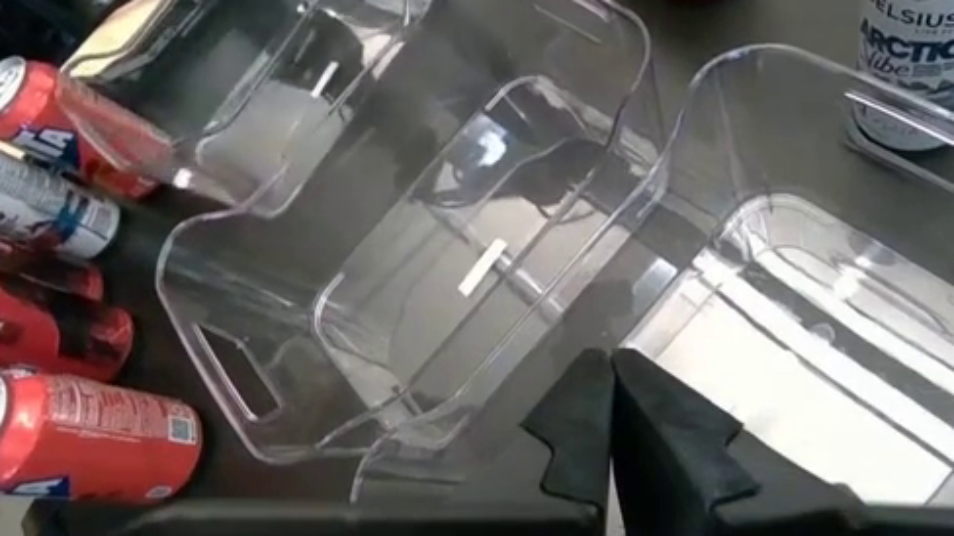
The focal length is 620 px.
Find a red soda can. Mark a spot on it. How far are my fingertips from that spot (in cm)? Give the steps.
Where the fingertips would meet: pixel (610, 363), depth ≈ 10.9 cm
Red soda can: pixel (42, 437), depth ≈ 31.6 cm
Ahead = object depth − fingertip depth = 31.6 − 10.9 = 20.7 cm
Right of the fingertips ≈ -27.4 cm
Down from the fingertips ≈ 7.4 cm
Straight-line distance = √(ahead² + right² + down²) = √(20.7² + (-27.4)² + 7.4²) = 35.1 cm
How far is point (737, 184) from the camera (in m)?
0.34
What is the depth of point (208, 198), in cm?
50.3
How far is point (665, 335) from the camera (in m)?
0.32
